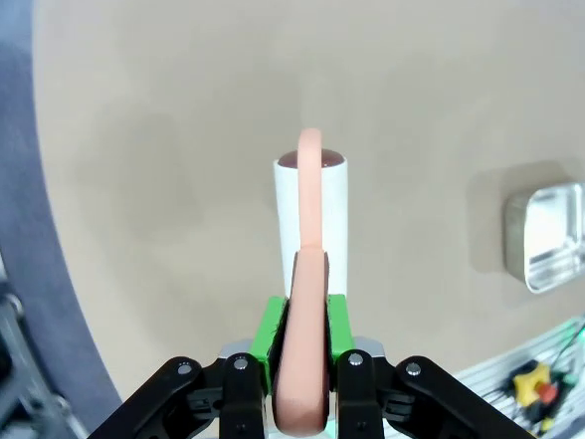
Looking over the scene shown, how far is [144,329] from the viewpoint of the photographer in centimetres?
37.6

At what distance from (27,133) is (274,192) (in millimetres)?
1165

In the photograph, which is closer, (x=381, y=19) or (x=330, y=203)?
(x=330, y=203)

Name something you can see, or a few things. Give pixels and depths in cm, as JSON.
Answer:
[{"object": "roller", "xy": [311, 215], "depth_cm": 18.5}]

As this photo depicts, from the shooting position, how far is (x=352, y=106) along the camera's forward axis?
363mm

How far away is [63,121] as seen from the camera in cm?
32.5

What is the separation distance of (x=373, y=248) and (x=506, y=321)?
24.4 centimetres

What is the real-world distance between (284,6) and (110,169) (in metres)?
0.25

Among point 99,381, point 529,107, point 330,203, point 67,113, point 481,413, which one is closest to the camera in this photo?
point 481,413

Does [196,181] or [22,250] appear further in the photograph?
[22,250]

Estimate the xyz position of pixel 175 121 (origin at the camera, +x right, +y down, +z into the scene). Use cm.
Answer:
(-11.8, -9.8, 34.3)

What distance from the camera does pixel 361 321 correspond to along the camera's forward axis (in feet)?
1.32

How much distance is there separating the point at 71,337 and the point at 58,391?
304 mm

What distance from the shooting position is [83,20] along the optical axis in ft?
1.01

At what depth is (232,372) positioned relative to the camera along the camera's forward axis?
0.10 metres

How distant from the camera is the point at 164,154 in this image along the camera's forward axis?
1.138 feet

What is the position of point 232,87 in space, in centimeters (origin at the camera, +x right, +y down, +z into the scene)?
(-6.1, -13.3, 34.4)

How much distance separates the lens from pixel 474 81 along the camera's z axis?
0.37 metres
